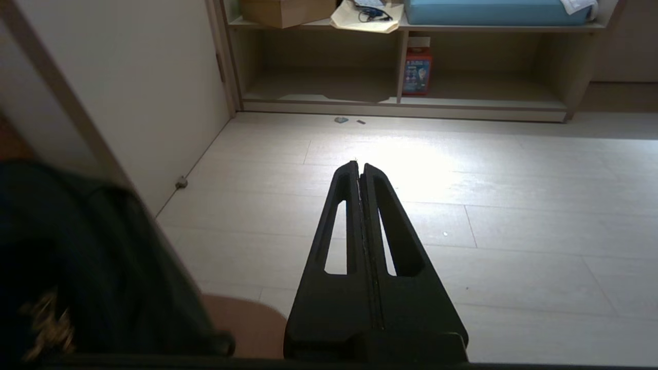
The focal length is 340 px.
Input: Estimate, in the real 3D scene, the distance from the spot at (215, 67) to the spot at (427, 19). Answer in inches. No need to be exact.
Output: 37 in
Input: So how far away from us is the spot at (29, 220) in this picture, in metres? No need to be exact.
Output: 0.19 m
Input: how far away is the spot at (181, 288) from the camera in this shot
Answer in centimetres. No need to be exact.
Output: 22 cm
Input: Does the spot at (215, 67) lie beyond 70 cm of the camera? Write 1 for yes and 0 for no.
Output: 1
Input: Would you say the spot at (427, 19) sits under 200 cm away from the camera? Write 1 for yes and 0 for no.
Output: 1
